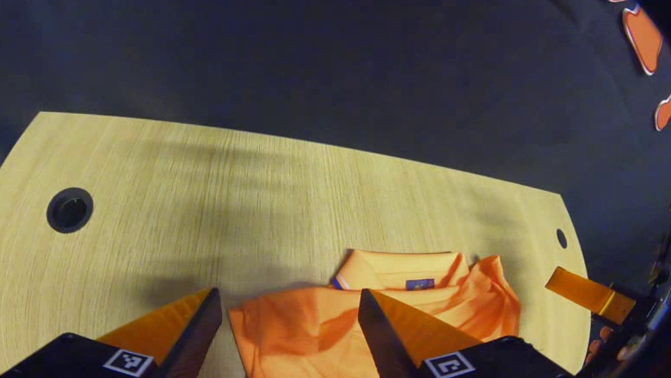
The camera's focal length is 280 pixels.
the light wooden table @ <256, 195> depth (from camera) (inches): 11.1
more distant of the spot at <273, 77> / the orange polo shirt @ <308, 377>: spot at <273, 77>
range to the spot at <322, 109> (inches): 11.6
the spot at <144, 180> z-depth (inches): 9.5
distance from camera to the spot at <383, 151> (inches): 14.9
